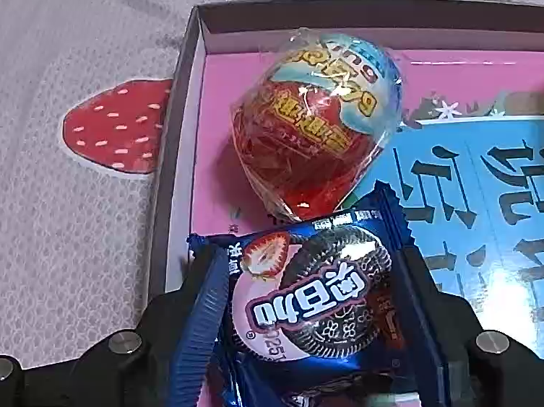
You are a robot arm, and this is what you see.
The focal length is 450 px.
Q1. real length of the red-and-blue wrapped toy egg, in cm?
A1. 7.1cm or so.

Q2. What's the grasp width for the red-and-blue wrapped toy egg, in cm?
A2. I'd say 4.9cm.

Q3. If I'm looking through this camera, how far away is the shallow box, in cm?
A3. 21.2cm from the camera.

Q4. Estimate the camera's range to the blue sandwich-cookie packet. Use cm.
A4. Close to 12.2cm.

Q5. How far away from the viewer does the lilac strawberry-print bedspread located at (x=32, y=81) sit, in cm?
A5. Close to 20.5cm.

